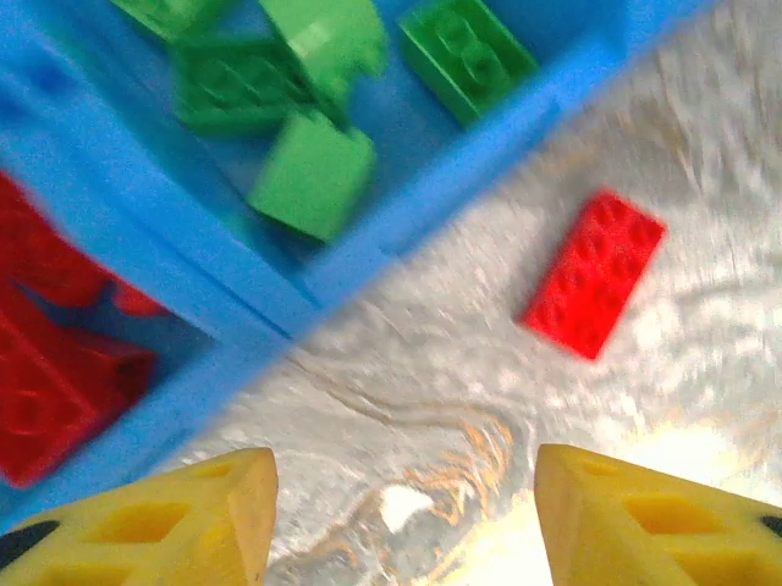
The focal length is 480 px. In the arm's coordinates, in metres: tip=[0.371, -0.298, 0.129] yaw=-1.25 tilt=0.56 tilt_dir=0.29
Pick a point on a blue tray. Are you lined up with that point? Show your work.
Blue tray: at (403, 232)
Where the gripper would land: (398, 407)
Error right in the picture: about 0.001 m
Error up in the picture: about 0.061 m
Picture right, in the arm's axes = (cos(yaw), sin(yaw)) = (cos(-1.25), sin(-1.25)) = (0.315, -0.949)
Picture up, in the arm's axes = (-sin(yaw), cos(yaw)) = (0.949, 0.315)
Move = error right * picture right + error up * picture up = 0.001 * (0.315, -0.949) + 0.061 * (0.949, 0.315) = (0.058, 0.018) m
New position = tip + move = (0.371, -0.298) + (0.058, 0.018) = (0.429, -0.280) m
Length of the move = sqrt(0.058^2 + 0.018^2) = 0.061 m
Lined up (within 0.02 m)? 0.061 >= 0.02, so no
